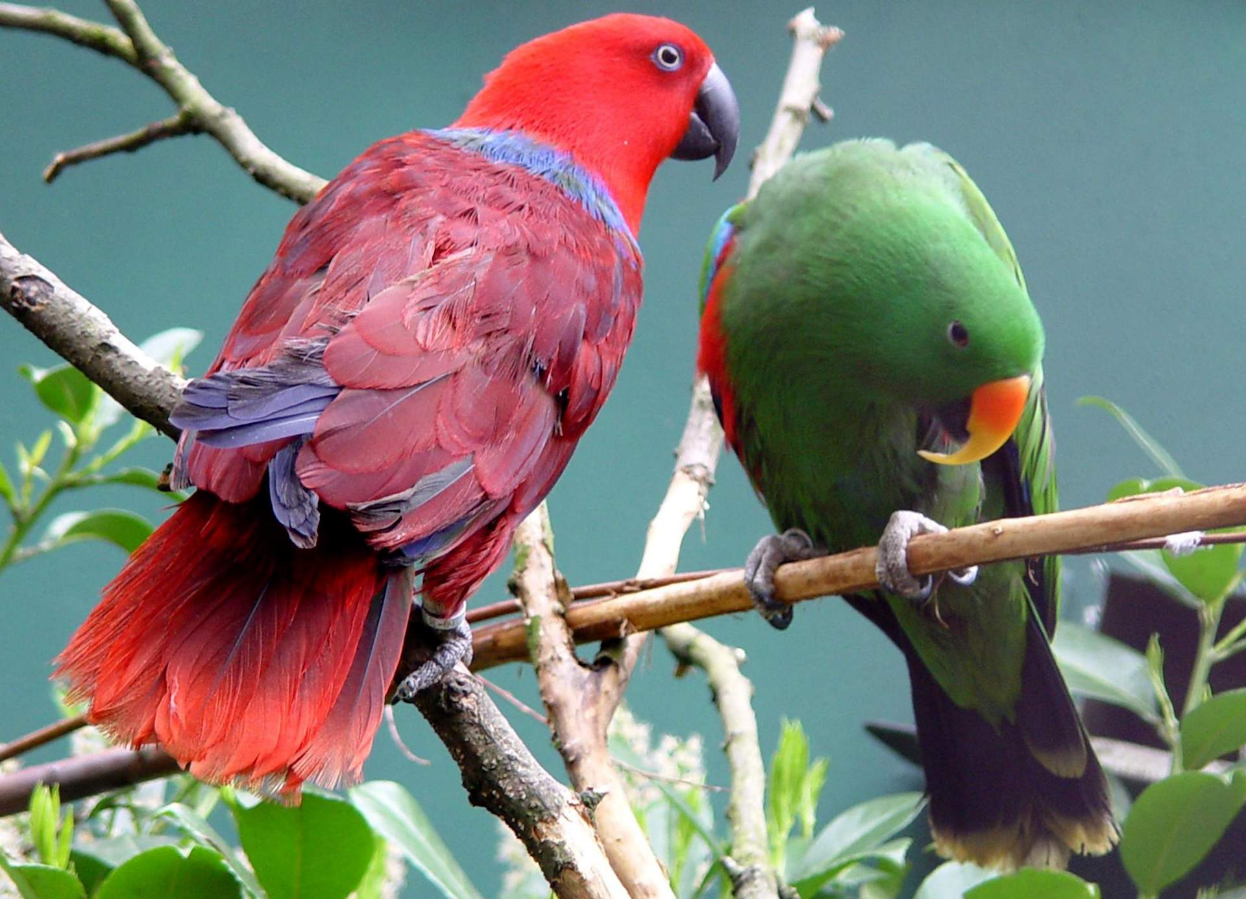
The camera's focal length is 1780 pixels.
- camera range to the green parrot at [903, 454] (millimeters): 656
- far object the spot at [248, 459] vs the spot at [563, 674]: spot at [563, 674]
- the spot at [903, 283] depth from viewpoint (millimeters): 625
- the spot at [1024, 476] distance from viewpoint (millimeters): 683
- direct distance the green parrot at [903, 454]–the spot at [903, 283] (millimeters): 67
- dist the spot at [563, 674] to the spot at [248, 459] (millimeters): 187
